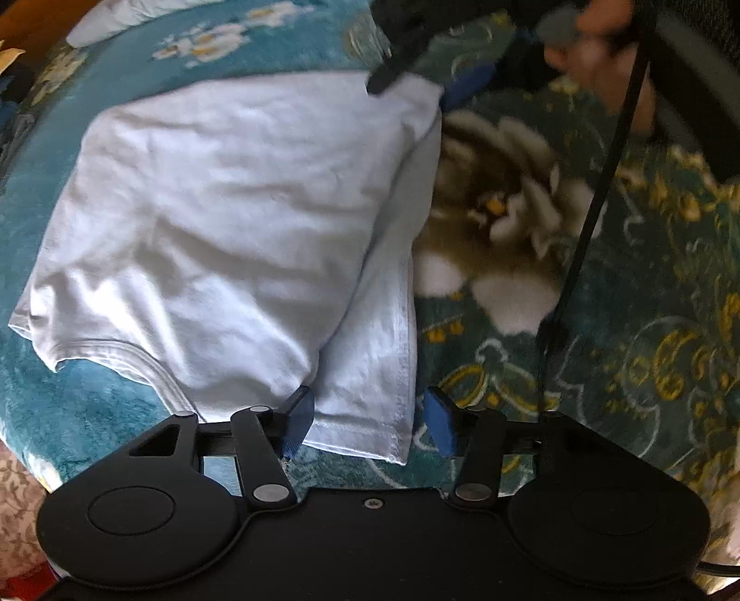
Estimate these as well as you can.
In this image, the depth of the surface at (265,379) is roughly 15.6 cm.
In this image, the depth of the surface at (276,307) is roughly 16.1 cm.
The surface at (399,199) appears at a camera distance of 19.0 cm.
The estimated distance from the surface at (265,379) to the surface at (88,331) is 14.3 cm.
